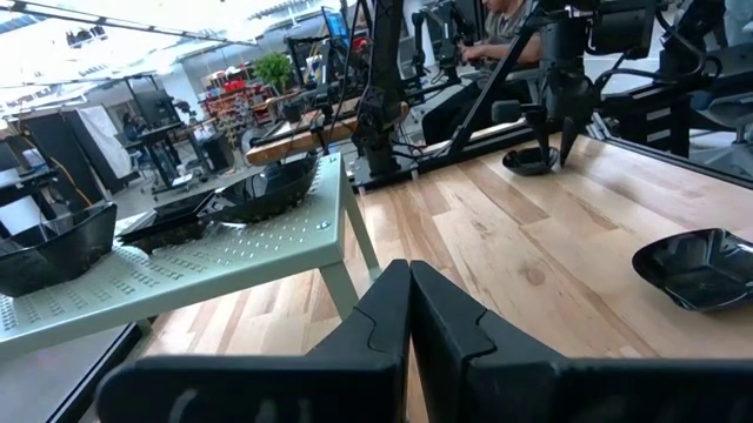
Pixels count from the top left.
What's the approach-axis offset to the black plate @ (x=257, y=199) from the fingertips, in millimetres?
Still 189mm.

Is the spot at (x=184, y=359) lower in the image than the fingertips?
Yes.

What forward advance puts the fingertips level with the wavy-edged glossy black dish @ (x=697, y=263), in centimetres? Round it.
Something like 18cm.

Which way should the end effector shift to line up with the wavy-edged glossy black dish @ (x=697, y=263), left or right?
Confirmed: right.

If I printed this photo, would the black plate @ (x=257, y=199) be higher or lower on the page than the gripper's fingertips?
In the photo, the black plate @ (x=257, y=199) appears higher than the gripper's fingertips.

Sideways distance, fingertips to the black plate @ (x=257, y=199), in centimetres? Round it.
About 11cm left.

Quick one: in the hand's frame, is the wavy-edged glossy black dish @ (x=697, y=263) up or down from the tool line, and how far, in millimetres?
It's 89mm down.

